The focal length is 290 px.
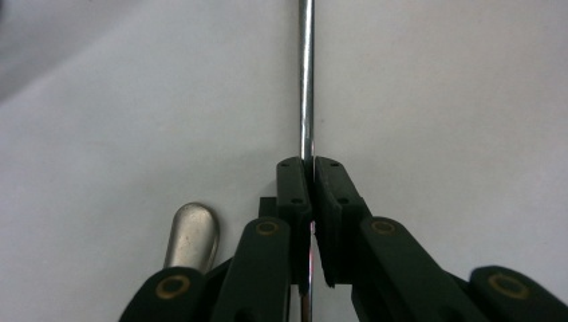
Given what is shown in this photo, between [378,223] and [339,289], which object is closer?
[378,223]

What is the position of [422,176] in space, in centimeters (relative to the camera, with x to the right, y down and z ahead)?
(6.0, 0.7, 12.5)

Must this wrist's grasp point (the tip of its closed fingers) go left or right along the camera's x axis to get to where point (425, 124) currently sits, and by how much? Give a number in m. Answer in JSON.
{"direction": "right", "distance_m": 0.052}

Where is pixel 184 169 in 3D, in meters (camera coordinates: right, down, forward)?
(-0.039, 0.003, 0.112)

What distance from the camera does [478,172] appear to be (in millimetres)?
129

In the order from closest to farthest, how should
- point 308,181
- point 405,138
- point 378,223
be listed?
point 378,223
point 308,181
point 405,138

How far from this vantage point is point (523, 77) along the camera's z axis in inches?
5.19

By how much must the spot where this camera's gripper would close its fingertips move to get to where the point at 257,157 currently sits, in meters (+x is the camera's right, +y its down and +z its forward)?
(-0.020, -0.009, 0.003)

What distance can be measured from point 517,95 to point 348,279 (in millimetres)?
122

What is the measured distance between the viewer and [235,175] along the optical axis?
0.12 metres

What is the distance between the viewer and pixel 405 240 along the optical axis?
0.210 feet

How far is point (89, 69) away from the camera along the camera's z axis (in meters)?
0.11

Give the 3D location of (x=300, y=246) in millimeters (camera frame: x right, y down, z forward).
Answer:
(4, 22, 76)

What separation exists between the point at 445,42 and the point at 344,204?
10.0 cm

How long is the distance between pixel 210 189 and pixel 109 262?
4.6 centimetres

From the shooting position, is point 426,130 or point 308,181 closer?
point 308,181

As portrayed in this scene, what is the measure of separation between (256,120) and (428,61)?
0.259ft

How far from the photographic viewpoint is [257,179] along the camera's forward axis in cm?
11.6

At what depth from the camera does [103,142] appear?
0.356 ft

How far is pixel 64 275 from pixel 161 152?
0.188 ft

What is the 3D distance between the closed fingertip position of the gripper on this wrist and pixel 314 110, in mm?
29

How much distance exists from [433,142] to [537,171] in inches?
2.12

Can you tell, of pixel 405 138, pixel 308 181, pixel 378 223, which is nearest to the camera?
pixel 378 223

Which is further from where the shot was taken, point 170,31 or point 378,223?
point 170,31

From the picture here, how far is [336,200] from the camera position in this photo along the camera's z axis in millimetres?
75

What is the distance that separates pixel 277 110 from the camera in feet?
0.38

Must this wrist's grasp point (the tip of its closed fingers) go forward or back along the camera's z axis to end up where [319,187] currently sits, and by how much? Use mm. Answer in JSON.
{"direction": "back", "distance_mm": 25}
